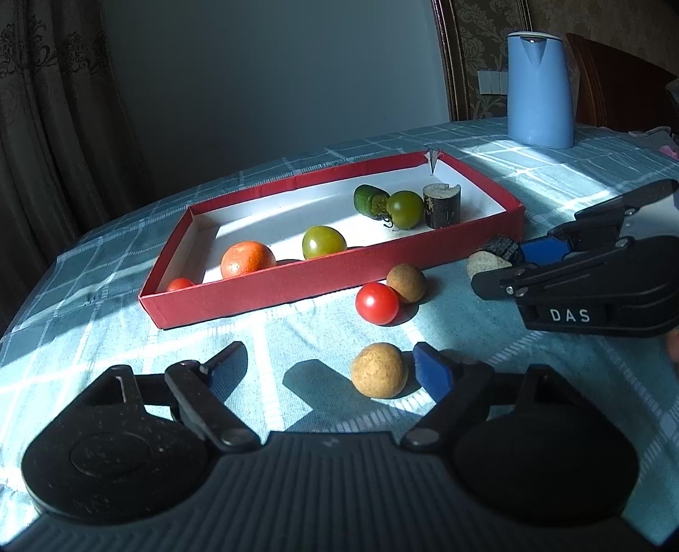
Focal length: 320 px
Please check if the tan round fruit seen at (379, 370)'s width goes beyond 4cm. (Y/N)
N
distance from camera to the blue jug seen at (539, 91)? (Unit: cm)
about 42.2cm
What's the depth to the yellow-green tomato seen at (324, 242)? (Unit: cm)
about 23.6cm
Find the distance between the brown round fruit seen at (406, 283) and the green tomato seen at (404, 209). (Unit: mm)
about 101mm
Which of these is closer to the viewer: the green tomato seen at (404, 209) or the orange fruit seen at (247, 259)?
the orange fruit
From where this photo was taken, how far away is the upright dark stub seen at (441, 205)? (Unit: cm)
about 26.0cm
